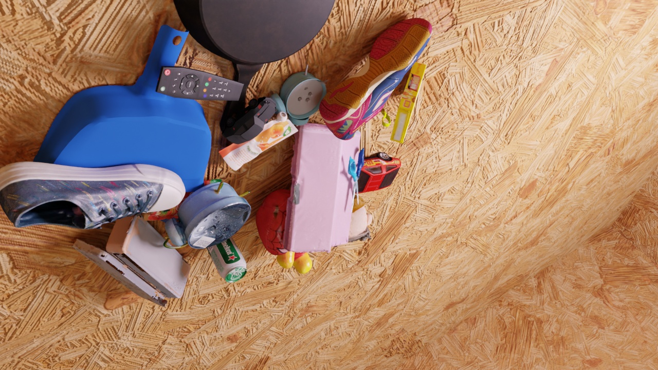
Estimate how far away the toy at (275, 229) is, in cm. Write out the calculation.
Edge pixels: (275, 190), (301, 274)
True span ≈ 17.6 cm
Span in pixels = √((301 − 275)² + (274 − 190)²) = 88 px
Focal length ≈ 470 px
Depth = focal length × true span / span in pixels = 470 × 17.6 / 88 = 94.0 cm
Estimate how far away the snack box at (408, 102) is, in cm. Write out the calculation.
Edge pixels: (419, 63), (395, 141)
True span ≈ 14.8 cm
Span in pixels = √((419 − 395)² + (141 − 63)²) = 82 px
Depth = focal length × true span / span in pixels = 470 × 14.8 / 82 = 84.8 cm
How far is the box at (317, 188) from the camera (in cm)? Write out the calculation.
Edge pixels: (323, 125), (308, 252)
True span ≈ 23.8 cm
Span in pixels = √((323 − 308)² + (252 − 125)²) = 128 px
Depth = focal length × true span / span in pixels = 470 × 23.8 / 128 = 87.4 cm
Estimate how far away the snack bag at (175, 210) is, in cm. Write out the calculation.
Edge pixels: (146, 220), (223, 180)
True span ≈ 14.5 cm
Span in pixels = √((223 − 146)² + (220 − 180)²) = 87 px
Depth = focal length × true span / span in pixels = 470 × 14.5 / 87 = 78.3 cm
